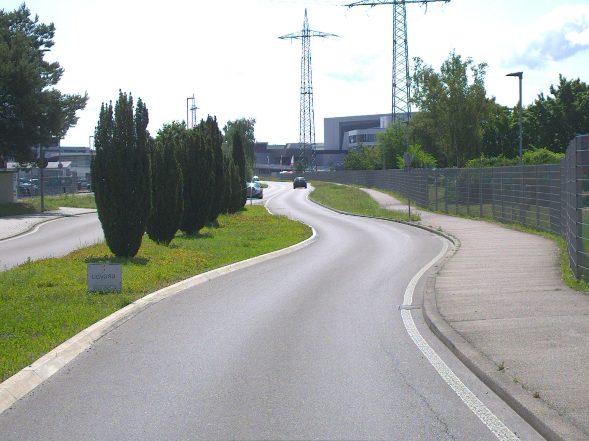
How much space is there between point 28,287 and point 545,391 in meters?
10.5

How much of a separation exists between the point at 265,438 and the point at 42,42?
56600mm

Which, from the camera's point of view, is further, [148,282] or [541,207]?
[541,207]

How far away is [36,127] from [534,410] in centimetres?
5506

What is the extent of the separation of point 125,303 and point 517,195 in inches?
1159

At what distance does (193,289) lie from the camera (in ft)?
62.6

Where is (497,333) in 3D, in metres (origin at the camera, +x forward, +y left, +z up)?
(12.33, -1.99, -1.10)

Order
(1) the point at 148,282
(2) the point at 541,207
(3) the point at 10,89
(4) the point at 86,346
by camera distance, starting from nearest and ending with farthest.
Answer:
(4) the point at 86,346 → (1) the point at 148,282 → (2) the point at 541,207 → (3) the point at 10,89

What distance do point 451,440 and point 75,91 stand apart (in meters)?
56.7

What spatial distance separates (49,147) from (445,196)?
19.5 meters

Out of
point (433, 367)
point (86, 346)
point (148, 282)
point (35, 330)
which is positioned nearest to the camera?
point (433, 367)

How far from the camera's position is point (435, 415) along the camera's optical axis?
849 cm

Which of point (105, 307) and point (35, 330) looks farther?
point (105, 307)

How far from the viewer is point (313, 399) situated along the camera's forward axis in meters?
9.14

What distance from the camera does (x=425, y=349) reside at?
12.0 metres

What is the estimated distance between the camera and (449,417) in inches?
332

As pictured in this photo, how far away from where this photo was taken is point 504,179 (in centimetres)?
4748

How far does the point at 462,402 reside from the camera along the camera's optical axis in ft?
29.4

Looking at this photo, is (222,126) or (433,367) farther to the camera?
(222,126)

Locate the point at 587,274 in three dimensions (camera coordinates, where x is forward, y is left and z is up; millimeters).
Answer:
(18225, -4230, -778)

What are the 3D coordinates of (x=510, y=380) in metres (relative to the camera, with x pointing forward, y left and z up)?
(9.49, -1.63, -1.20)

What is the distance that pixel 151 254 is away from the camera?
24.4m

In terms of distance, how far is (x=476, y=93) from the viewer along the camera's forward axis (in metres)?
72.3
